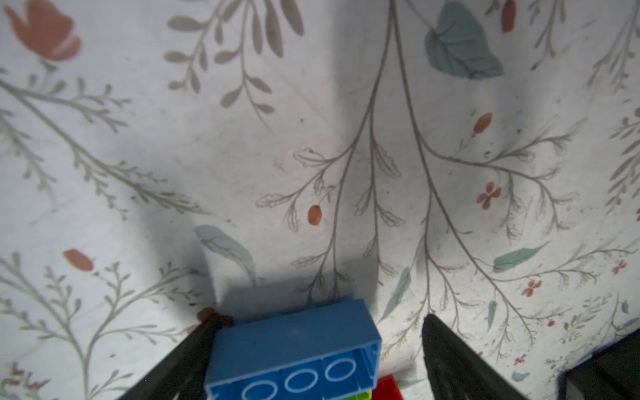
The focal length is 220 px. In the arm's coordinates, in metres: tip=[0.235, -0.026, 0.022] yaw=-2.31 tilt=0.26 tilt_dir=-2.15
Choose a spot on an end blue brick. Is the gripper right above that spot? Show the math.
End blue brick: at (294, 346)
Going straight down, the gripper lands at: (319, 326)
Gap right in the picture ≈ -0.012 m
Gap up in the picture ≈ 0.006 m (measured parallel to the ground, though from here the point appears below the landing spot)
Picture right, in the arm's axes = (cos(yaw), sin(yaw)) = (cos(-2.31), sin(-2.31)) = (-0.674, -0.739)
Picture up, in the arm's axes = (-sin(yaw), cos(yaw)) = (0.739, -0.674)
Move = gap right × picture right + gap up × picture up = -0.012 × (-0.674, -0.739) + 0.006 × (0.739, -0.674) = (0.013, 0.005) m
Goal = tip + move = (0.235, -0.026) + (0.013, 0.005) = (0.248, -0.021) m
Distance to move = √(0.013² + 0.005²) = 0.014 m
Lined up (within 0.02 m)? 0.014 < 0.02, so yes
